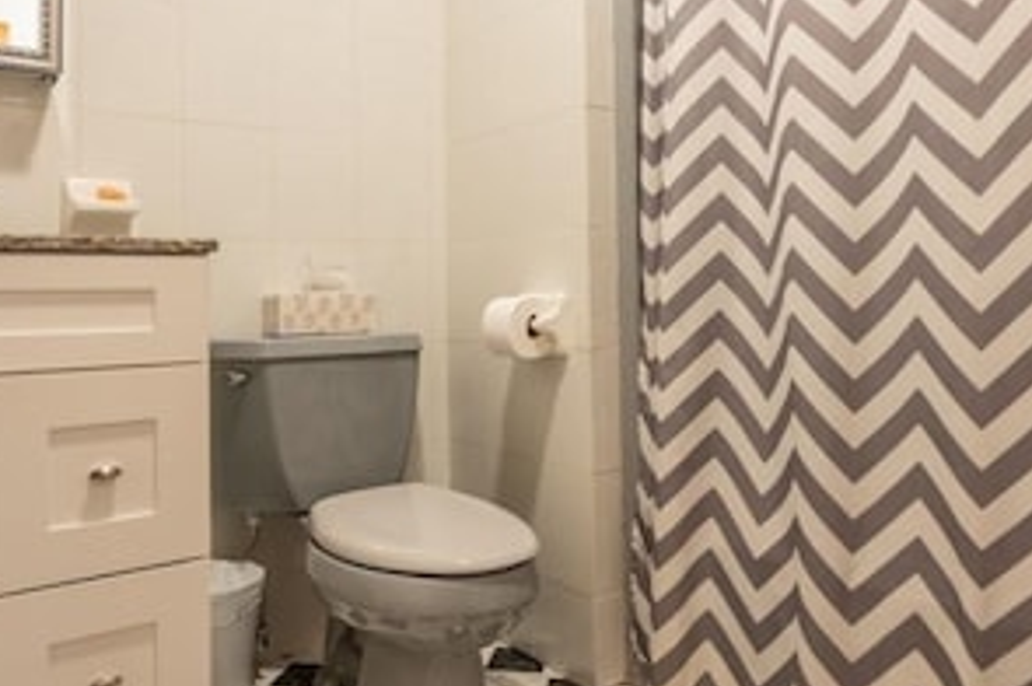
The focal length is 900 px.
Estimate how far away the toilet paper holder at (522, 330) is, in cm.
172.2
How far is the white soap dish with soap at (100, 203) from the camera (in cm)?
158.9
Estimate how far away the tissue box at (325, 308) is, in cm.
180.3
